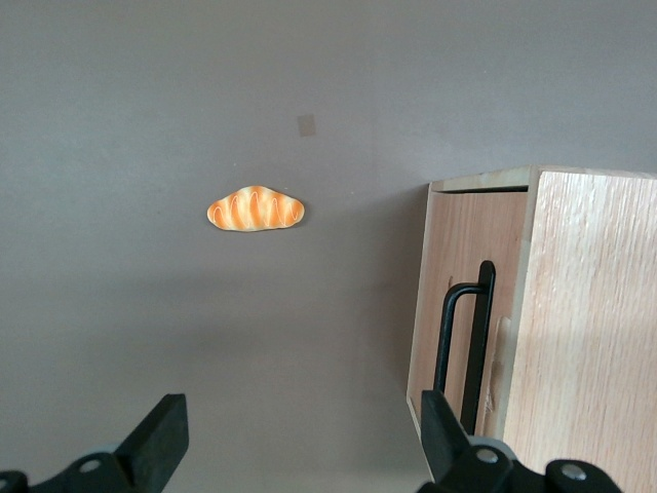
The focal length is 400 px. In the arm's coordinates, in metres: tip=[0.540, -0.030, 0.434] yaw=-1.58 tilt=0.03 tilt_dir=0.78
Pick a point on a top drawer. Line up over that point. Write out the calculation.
Top drawer: pixel (510, 269)
Where the gripper would land: (327, 244)
Gap right in the picture ≈ 0.142 m
Gap up in the picture ≈ 0.018 m (as if seen from straight overhead; perspective puts the point's pixel below the landing spot)
Picture right, in the arm's axes = (cos(yaw), sin(yaw)) = (cos(-1.58), sin(-1.58)) = (-0.009, -1.000)
Picture up, in the arm's axes = (-sin(yaw), cos(yaw)) = (1.000, -0.009)
Move = gap right × picture right + gap up × picture up = 0.142 × (-0.009, -1.000) + 0.018 × (1.000, -0.009) = (0.017, -0.142) m
New position = tip + move = (0.540, -0.030) + (0.017, -0.142) = (0.557, -0.172) m
Distance to move = √(0.017² + (-0.142)²) = 0.143 m
Lined up before moving (within 0.02 m)? 0.143 ≥ 0.02, so no
